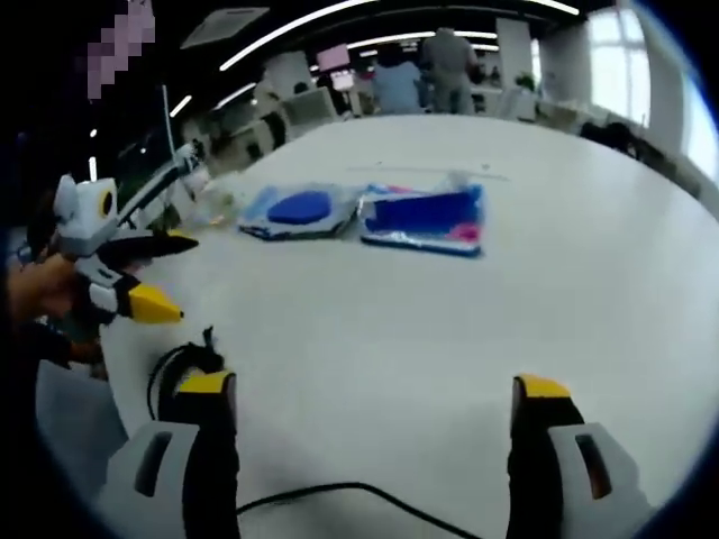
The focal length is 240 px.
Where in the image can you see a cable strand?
[336,487]

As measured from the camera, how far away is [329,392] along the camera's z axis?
15.5 cm

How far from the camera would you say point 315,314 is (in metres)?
0.207

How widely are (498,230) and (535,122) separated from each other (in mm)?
3872

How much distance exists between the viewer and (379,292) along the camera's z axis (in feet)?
0.693

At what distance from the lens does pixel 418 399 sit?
0.463ft

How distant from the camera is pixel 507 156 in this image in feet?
1.267

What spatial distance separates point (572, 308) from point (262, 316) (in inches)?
11.55

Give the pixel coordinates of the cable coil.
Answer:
[180, 364]

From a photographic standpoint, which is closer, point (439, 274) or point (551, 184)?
point (439, 274)

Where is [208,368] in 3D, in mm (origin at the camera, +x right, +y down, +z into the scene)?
(-151, 89, 173)

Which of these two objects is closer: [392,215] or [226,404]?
[226,404]

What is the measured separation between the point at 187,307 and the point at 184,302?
0.015 m

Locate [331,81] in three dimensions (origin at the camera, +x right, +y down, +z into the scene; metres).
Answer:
(-0.467, -2.367, 2.196)

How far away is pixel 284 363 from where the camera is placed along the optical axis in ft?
0.580

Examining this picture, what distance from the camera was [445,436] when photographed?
12.0 cm

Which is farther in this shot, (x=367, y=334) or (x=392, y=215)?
(x=392, y=215)

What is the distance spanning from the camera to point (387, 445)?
0.123 m

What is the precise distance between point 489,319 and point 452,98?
2.579 m
